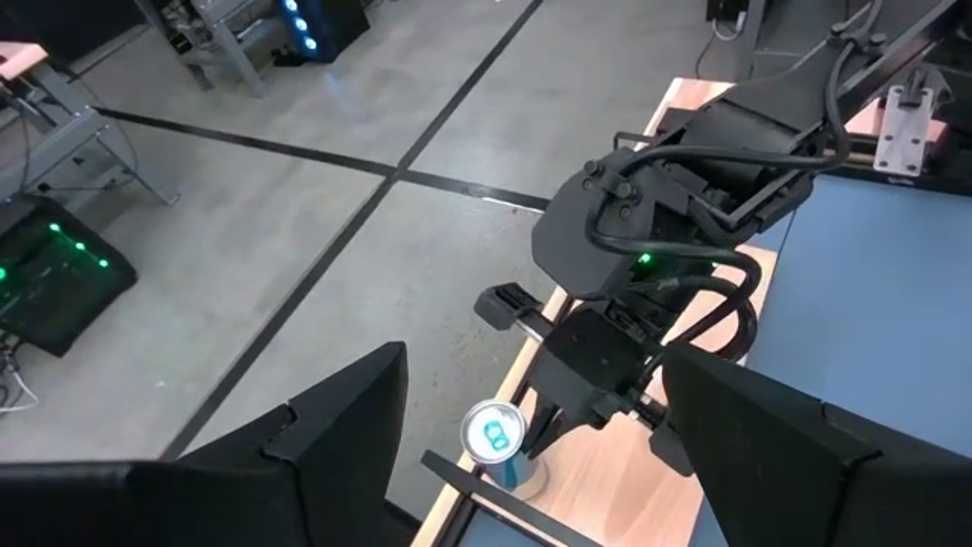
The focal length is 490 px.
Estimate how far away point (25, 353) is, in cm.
210.7
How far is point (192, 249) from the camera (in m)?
2.303
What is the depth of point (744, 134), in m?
0.283
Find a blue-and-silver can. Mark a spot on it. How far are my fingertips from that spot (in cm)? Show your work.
Where the fingertips would meet: at (536, 364), depth ≈ 11.0 cm
Blue-and-silver can: at (494, 423), depth ≈ 39.3 cm
Forward = object depth - fingertip depth = 39.3 - 11.0 = 28.3 cm
Right of the fingertips ≈ -0.7 cm
Down from the fingertips ≈ 9.6 cm
Straight-line distance = √(forward² + right² + down²) = √(28.3² + (-0.7)² + 9.6²) = 29.9 cm
